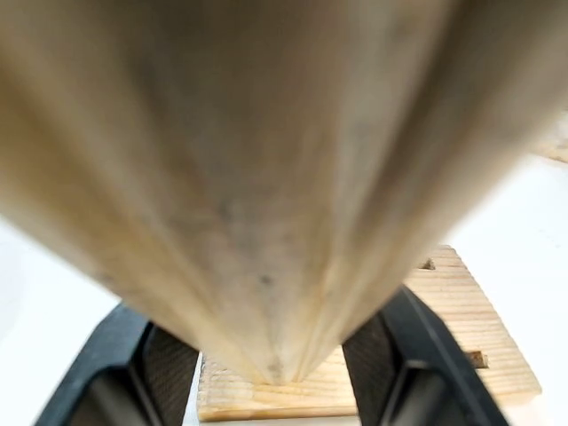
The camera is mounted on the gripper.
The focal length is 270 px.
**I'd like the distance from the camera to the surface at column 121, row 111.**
3.7 cm.

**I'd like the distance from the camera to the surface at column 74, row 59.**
3.4 cm.

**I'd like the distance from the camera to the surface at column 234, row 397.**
10.4 cm.

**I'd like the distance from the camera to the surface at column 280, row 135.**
3.9 cm.

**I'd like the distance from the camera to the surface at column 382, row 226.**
5.0 cm.

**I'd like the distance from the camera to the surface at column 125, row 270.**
5.4 cm.

